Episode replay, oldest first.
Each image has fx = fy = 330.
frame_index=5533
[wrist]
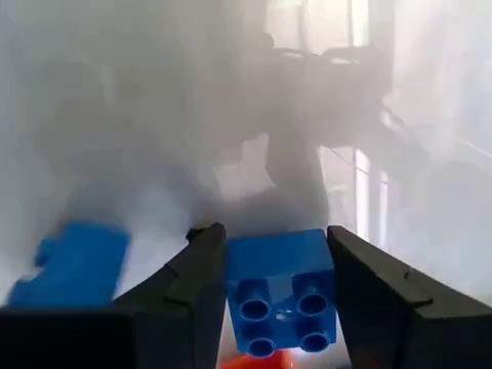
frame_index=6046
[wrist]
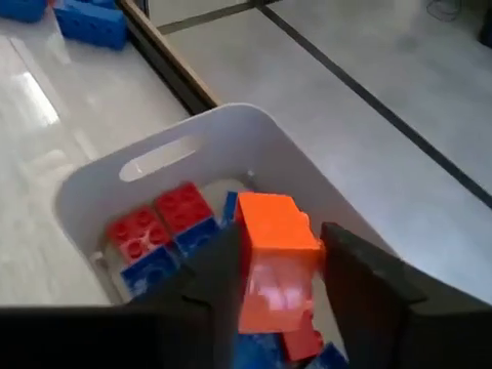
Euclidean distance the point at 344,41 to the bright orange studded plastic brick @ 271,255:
208.6 cm
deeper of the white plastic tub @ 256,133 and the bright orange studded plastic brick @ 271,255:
the white plastic tub
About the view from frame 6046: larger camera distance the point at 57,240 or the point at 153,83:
the point at 153,83
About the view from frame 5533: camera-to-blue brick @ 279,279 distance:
8.8 cm
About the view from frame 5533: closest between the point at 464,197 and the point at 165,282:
the point at 165,282
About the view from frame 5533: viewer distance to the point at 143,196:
9.5 cm
